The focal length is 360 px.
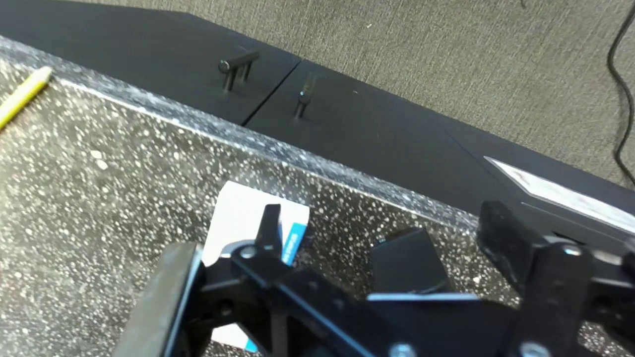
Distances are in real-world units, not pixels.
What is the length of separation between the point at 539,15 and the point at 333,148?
921 mm

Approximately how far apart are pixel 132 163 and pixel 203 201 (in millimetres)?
50

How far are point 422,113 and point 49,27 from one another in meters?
0.682

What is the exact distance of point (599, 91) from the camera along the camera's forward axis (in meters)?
1.013

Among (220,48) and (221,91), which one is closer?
(221,91)

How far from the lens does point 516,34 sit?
3.196 feet

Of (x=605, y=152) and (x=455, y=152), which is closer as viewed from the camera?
(x=455, y=152)

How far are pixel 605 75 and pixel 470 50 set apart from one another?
1.235ft

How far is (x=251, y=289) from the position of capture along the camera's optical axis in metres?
0.110

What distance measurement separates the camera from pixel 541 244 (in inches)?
4.90

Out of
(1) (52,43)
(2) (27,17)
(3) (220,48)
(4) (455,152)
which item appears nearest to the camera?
(1) (52,43)

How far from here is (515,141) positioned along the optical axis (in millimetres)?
1084

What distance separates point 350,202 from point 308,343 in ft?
0.503

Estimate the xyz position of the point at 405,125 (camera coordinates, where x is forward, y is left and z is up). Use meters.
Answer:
(0.593, -0.141, 0.088)

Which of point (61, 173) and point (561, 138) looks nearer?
point (61, 173)

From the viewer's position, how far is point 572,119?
1.047 metres

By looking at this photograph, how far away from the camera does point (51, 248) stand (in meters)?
0.259

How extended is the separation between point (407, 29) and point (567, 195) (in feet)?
2.068

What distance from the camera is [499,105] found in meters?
1.050

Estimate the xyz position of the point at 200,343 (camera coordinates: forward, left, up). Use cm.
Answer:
(10.6, 3.4, -4.8)

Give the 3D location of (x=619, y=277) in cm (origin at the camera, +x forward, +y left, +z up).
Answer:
(11.0, -9.1, -3.0)

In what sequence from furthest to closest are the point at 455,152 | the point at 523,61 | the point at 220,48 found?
the point at 523,61, the point at 220,48, the point at 455,152

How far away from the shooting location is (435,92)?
1049 millimetres
